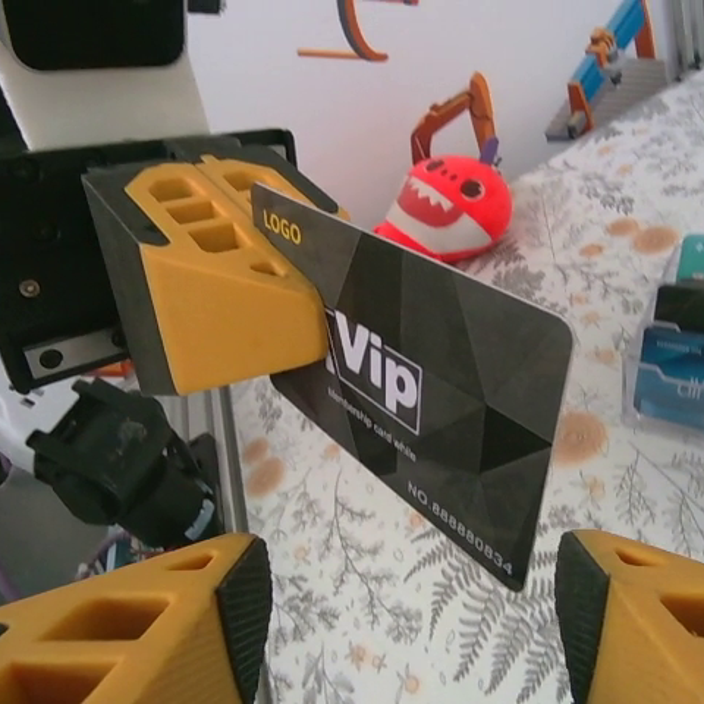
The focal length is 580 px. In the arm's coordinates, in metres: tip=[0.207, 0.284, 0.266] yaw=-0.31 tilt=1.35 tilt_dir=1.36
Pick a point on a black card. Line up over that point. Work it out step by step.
Black card: pixel (409, 398)
Where the gripper would land: below the picture
Error right in the picture ~ 0.004 m
Error up in the picture ~ 0.027 m
Picture right, in the arm's axes = (cos(yaw), sin(yaw)) = (cos(-0.31), sin(-0.31)) = (0.952, -0.305)
Picture up, in the arm's axes = (-sin(yaw), cos(yaw)) = (0.305, 0.952)
Move = error right * picture right + error up * picture up = 0.004 * (0.952, -0.305) + 0.027 * (0.305, 0.952) = (0.012, 0.024) m
Goal = tip + move = (0.207, 0.284) + (0.012, 0.024) = (0.219, 0.308) m
Length of the move = sqrt(0.012**2 + 0.024**2) = 0.027 m
Lined up already (within 0.02 m)? 0.027 >= 0.02, so no
